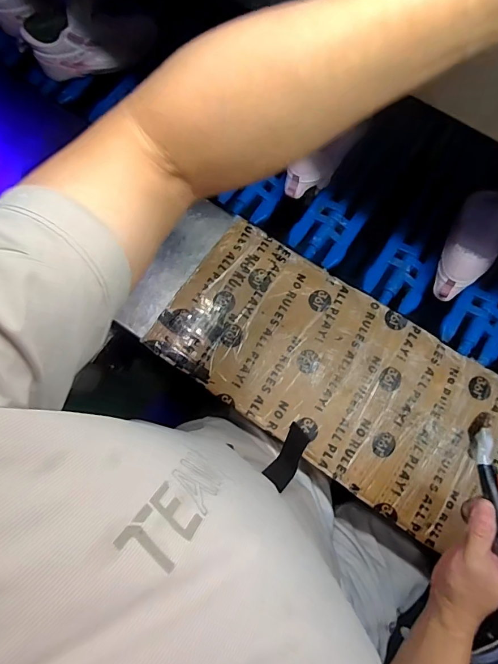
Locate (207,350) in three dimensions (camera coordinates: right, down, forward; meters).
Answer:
(-0.059, 0.026, 0.580)

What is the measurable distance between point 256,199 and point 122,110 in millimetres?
441

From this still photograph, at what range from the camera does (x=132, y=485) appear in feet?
0.615

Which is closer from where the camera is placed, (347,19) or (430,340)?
(347,19)

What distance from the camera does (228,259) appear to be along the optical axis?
1.993ft

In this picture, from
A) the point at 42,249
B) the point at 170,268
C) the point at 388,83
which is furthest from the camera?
the point at 170,268

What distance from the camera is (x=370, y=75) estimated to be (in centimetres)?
21.6

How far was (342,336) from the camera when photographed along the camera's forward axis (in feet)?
1.891

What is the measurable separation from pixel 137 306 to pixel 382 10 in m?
0.482

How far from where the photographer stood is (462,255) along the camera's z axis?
0.547 meters

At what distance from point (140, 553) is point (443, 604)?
1.253ft

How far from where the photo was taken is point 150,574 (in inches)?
6.63

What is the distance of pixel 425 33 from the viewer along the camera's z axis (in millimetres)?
201

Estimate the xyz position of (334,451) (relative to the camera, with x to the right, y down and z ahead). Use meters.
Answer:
(0.116, 0.161, 0.549)

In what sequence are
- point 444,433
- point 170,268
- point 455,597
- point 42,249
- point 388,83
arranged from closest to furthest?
point 42,249 → point 388,83 → point 455,597 → point 444,433 → point 170,268

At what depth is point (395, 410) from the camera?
55.7cm

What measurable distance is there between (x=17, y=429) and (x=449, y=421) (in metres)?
0.538

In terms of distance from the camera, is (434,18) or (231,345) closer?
(434,18)

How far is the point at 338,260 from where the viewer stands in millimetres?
645

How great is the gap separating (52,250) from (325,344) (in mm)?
438

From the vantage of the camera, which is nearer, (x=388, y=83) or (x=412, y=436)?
(x=388, y=83)

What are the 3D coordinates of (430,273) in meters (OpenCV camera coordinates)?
(0.291, -0.093, 0.631)

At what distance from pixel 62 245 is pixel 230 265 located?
1.375 feet
